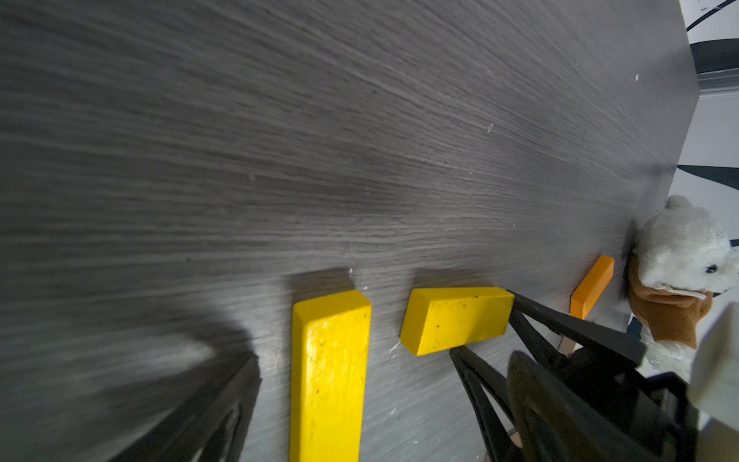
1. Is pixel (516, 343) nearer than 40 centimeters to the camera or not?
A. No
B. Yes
B
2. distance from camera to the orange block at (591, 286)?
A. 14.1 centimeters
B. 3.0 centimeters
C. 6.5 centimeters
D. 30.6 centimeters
D
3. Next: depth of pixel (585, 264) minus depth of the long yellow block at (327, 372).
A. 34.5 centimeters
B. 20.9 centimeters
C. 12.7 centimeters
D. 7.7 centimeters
B
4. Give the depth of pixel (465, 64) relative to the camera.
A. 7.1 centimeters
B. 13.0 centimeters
B
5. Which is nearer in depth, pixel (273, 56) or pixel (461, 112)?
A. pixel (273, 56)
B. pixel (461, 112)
A
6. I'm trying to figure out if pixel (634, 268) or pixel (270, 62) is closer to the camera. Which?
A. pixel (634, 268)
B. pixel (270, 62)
B
